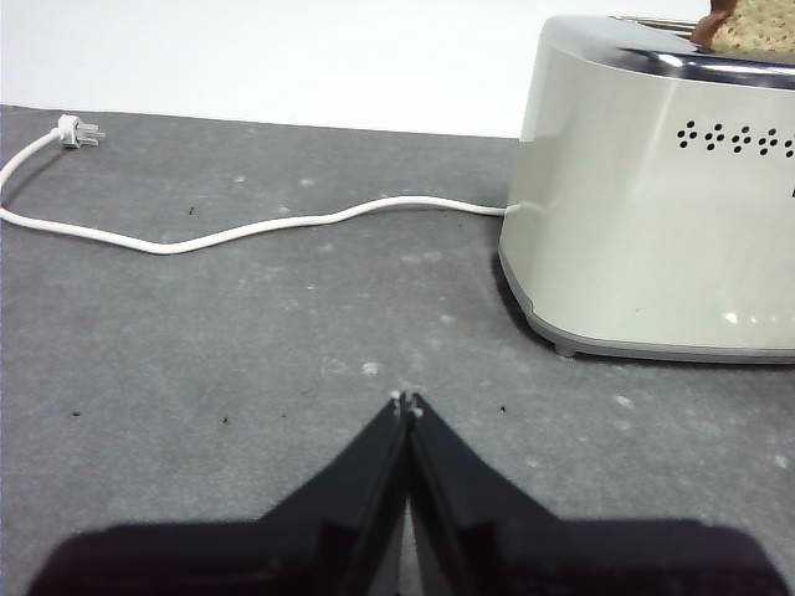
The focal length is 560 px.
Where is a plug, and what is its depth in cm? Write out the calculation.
Pixel: (78, 133)
Edge pixels: (59, 130), (99, 130)
Size in the image = 99 − 59 = 40 px
Real size ≈ 4.0 cm
Distance = focal length × real size ÷ size in the image = 560 × 4.0 ÷ 40 = 56.0 cm
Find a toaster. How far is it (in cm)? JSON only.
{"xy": [647, 239], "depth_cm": 29.5}
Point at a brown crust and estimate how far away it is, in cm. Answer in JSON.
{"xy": [702, 36], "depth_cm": 28.3}
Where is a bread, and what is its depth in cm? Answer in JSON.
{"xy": [740, 25], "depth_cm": 26.7}
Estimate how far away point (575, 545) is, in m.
0.054
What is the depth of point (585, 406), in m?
0.318
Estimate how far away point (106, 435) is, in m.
0.274
